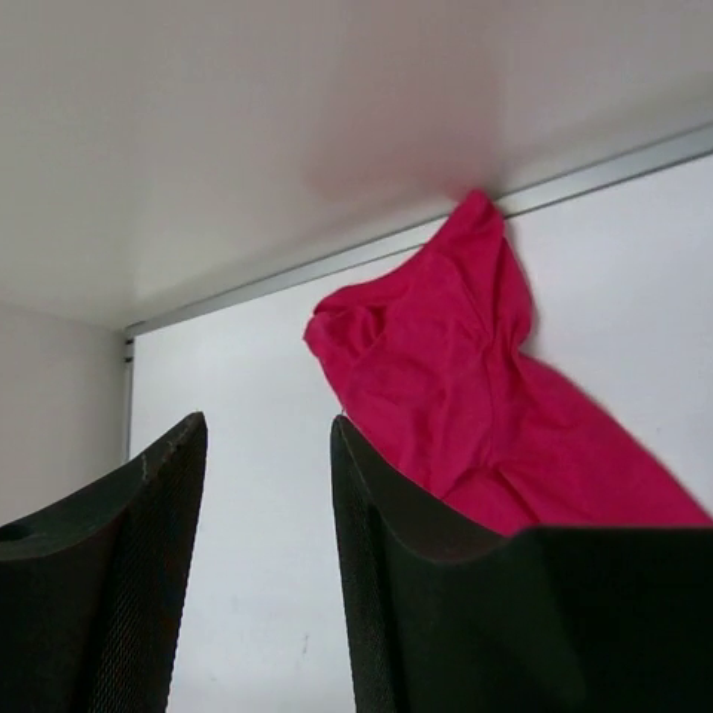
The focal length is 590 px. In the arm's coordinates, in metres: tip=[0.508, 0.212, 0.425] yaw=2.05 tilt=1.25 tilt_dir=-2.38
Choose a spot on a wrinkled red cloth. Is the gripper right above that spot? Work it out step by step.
Wrinkled red cloth: pixel (416, 348)
Spot straight below the gripper: (623, 490)
Gap right in the image ≈ -0.160 m
Gap up in the image ≈ 0.141 m
Image right, in the arm's axes = (cos(yaw), sin(yaw)) = (cos(2.05), sin(2.05)) = (-0.461, 0.887)
Image up, in the arm's axes = (-sin(yaw), cos(yaw)) = (-0.887, -0.461)
Move = gap right · image right + gap up · image up = -0.160 · (-0.461, 0.887) + 0.141 · (-0.887, -0.461) = (-0.051, -0.207) m
New position = tip + move = (0.508, 0.212) + (-0.051, -0.207) = (0.457, 0.005) m
Length of the move = √((-0.051)² + (-0.207)²) = 0.213 m
Lined up (within 0.02 m)? 0.213 ≥ 0.02, so no
